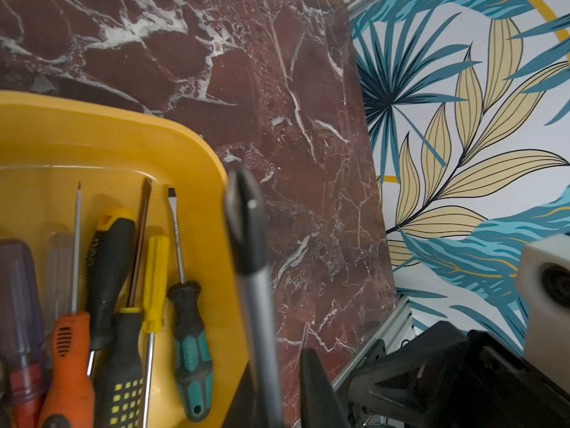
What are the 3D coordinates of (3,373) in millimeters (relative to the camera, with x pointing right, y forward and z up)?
(-151, 144, -79)

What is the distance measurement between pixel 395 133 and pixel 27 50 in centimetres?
69.2

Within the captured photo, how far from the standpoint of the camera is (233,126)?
31.7cm

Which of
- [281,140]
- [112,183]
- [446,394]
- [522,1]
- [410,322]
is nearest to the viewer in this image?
[446,394]

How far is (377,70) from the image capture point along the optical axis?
0.703m

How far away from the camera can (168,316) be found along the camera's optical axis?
22.3cm

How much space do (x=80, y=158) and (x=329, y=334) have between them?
1.227 feet

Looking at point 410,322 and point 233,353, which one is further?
point 410,322

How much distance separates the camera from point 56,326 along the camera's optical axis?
15.3cm

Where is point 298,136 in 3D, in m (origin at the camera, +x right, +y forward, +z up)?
(0.021, 0.420, 0.114)

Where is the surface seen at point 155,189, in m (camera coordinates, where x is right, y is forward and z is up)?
(-0.111, 0.231, 0.020)

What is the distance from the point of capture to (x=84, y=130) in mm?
160

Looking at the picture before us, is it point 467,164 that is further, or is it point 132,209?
point 467,164

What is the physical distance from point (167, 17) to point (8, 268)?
24.9 cm

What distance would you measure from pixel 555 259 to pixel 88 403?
0.818ft

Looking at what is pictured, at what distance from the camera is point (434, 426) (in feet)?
0.580

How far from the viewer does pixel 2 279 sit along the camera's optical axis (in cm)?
14.2

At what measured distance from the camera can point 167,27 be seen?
10.42 inches

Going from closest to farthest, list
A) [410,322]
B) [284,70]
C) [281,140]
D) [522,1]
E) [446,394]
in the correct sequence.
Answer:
[446,394] < [281,140] < [284,70] < [522,1] < [410,322]

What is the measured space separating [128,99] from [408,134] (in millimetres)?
632

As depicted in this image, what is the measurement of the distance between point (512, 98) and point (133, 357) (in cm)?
73.5

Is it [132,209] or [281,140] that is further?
[281,140]

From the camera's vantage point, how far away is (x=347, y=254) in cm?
49.3
